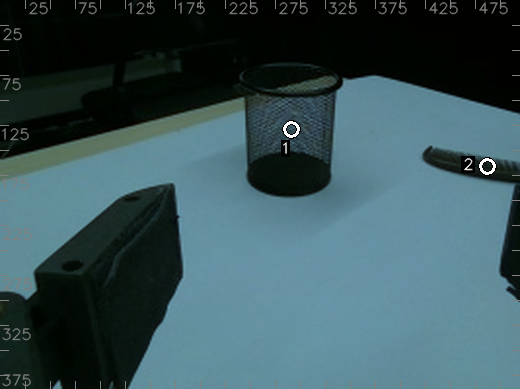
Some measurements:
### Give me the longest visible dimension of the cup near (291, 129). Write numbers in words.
thirteen centimetres

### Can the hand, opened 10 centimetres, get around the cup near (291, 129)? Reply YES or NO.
YES

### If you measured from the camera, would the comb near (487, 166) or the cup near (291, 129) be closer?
the cup

